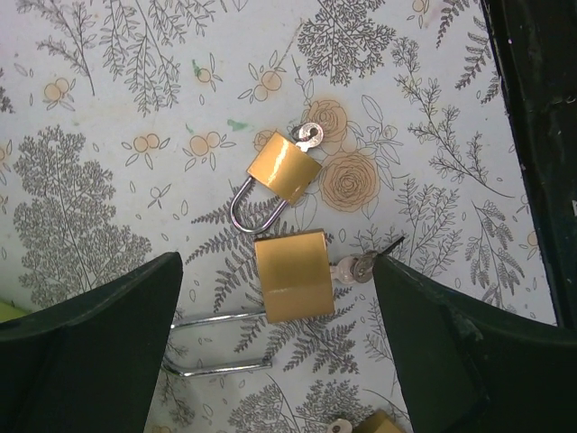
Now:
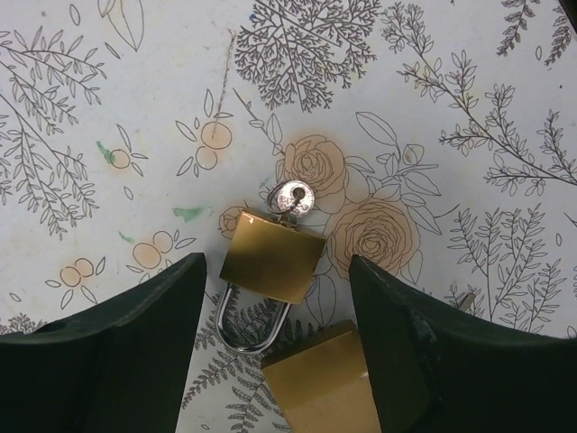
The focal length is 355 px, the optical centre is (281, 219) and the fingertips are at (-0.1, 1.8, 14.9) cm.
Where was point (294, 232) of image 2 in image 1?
[305, 156]
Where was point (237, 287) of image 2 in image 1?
[253, 185]
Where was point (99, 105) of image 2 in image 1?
[203, 36]
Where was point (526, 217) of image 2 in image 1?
[447, 195]
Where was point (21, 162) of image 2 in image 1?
[136, 56]
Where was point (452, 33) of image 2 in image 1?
[432, 66]
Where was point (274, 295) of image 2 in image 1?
[278, 193]
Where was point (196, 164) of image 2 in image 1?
[253, 95]
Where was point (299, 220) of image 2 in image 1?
[309, 150]
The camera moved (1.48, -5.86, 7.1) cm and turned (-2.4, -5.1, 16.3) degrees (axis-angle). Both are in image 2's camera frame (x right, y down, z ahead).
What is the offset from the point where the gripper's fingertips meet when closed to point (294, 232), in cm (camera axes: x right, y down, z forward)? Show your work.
Match in image 1: (305, 156)
Lens distortion: small
Corrected for the turn = (305, 156) rotated by (2.4, 5.1, -16.3) degrees = (316, 131)
Parallax in y = 131 − 232 = -101 px
Pixels from centre = 131 − 219 = -88 px
Depth = (focal length × move down − pixels from centre × move ahead) ÷ parallax = (355 × (-5.86) − (-88) × 7.1) ÷ (-101) = (-2080.3 − (-624.8)) ÷ (-101) = -1455.5 ÷ (-101) = 14.4 cm
Right of the camera = (x − centre x) × depth ÷ focal length = (294 − 281) × 14.4 ÷ 355 = 0.5 cm
Down from the camera = (y − centre y) × depth ÷ focal length = (232 − 219) × 14.4 ÷ 355 = 0.5 cm
From the fingertips = (right, down, depth) − fingertips = (0.5, 0.5, 14.4) − (-0.1, 1.8, 14.9) = (0.6, -1.3, -0.5) cm
Between the fingers? maybe
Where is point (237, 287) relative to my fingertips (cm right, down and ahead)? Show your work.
Match in image 1: (253, 185)
Lens distortion: small
Corrected for the turn = (253, 185) rotated by (2.4, 5.1, -16.3) degrees = (274, 175)
Parallax in y = 175 − 287 = -112 px
Pixels from centre = 175 − 219 = -44 px
Depth = (focal length × move down − pixels from centre × move ahead) ÷ parallax = (355 × (-5.86) − (-44) × 7.1) ÷ (-112) = (-2080.3 − (-312.4)) ÷ (-112) = -1767.9 ÷ (-112) = 15.8 cm
Right of the camera = (x − centre x) × depth ÷ focal length = (237 − 281) × 15.8 ÷ 355 = -2.0 cm
Down from the camera = (y − centre y) × depth ÷ focal length = (287 − 219) × 15.8 ÷ 355 = 3.0 cm
From the fingertips = (right, down, depth) − fingertips = (-2.0, 3.0, 15.8) − (-0.1, 1.8, 14.9) = (-1.9, 1.2, 0.9) cm
Between the fingers? maybe
